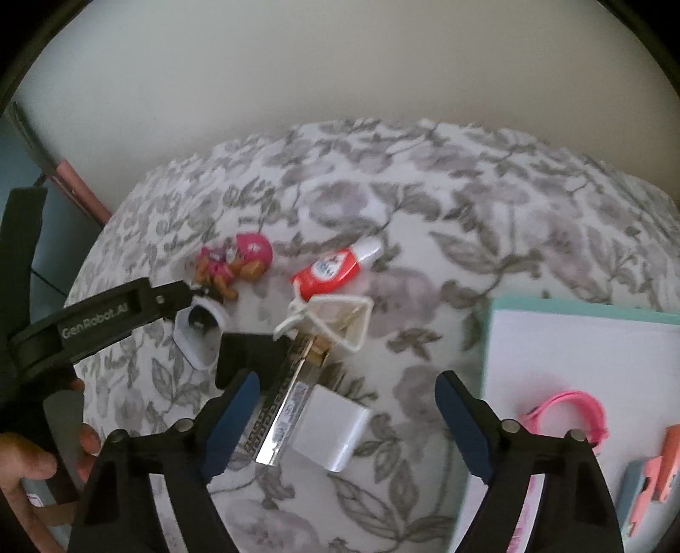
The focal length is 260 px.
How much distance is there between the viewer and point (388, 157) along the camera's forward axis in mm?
262

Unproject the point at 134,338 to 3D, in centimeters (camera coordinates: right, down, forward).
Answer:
(-25.6, 4.7, 23.9)

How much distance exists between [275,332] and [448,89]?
1.278 feet

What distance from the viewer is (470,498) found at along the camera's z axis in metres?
0.11

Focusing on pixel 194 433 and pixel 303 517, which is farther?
pixel 303 517

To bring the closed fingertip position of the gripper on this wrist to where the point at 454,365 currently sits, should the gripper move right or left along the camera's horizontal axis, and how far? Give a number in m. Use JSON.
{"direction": "right", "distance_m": 0.069}

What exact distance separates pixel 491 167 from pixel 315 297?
9.31 inches

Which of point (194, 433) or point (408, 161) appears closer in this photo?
point (194, 433)

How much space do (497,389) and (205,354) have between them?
0.744 feet

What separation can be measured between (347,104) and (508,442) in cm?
45.1

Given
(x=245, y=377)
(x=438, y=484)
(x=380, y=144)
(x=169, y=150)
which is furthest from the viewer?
(x=169, y=150)

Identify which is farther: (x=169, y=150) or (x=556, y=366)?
(x=169, y=150)

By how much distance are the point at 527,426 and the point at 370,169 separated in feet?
0.90

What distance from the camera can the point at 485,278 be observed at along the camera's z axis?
0.17 metres

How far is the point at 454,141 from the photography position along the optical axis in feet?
0.83

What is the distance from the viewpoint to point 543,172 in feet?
0.67

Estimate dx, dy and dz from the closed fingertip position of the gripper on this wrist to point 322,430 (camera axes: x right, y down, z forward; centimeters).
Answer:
(-1.4, 3.5, 0.2)

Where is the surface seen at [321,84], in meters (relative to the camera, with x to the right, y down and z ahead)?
(-0.037, -0.343, 0.310)

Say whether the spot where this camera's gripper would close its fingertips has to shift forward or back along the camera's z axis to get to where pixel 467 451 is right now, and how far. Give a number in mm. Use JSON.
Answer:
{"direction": "back", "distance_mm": 58}

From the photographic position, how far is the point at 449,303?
173mm

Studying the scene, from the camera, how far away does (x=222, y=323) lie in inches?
7.04

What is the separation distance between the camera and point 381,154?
0.27 metres

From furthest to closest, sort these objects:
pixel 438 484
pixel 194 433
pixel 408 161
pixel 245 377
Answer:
pixel 408 161, pixel 438 484, pixel 245 377, pixel 194 433

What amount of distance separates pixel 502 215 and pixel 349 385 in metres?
0.18

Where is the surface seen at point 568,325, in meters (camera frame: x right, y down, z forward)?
(0.159, 0.018, 0.136)

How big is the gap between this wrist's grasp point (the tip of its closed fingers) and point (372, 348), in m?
0.05

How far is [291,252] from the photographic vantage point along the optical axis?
9.02 inches
